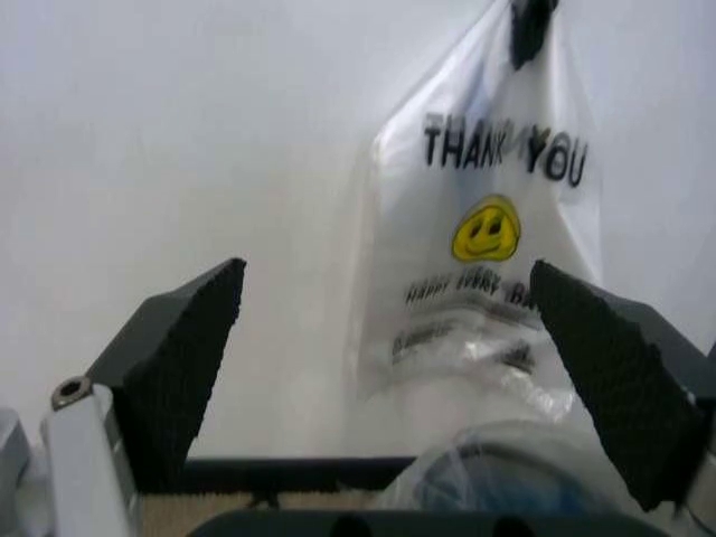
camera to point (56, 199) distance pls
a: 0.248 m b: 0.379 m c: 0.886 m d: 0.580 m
b: 0.379 m
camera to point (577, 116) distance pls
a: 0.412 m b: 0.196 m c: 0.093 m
a: 0.412 m
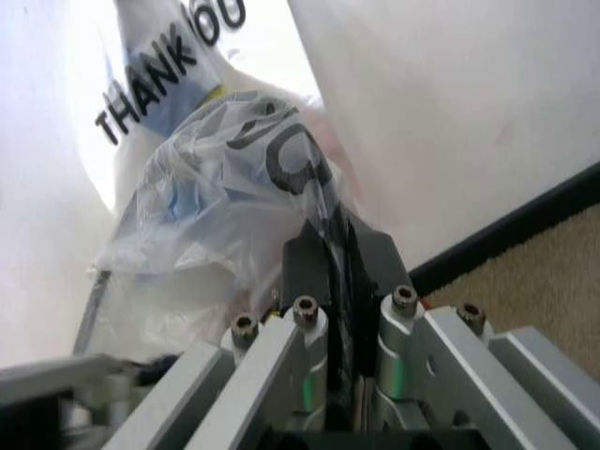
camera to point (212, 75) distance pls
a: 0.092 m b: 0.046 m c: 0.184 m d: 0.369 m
d: 0.369 m
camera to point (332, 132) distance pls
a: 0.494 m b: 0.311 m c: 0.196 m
b: 0.311 m
